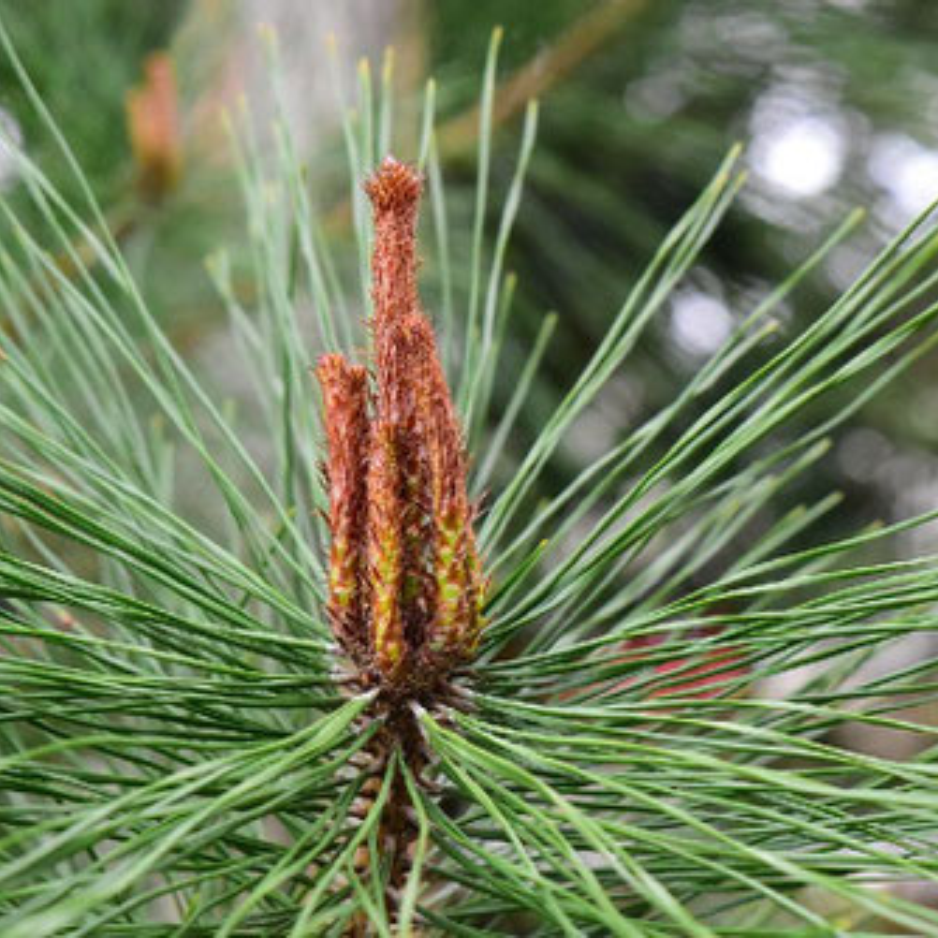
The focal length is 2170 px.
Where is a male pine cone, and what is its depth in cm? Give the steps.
Location: (397, 478)
Edges: (386, 158), (408, 692)
Span in pixels = sqrt((408 - 386)^2 + (692 - 158)^2) = 534 px
True span: about 9.3 cm
Distance = focal length * true span / span in pixels = 2170 * 9.3 / 534 = 37.8 cm
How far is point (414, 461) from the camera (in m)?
0.37
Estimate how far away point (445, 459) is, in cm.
37.5
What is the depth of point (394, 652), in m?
0.38
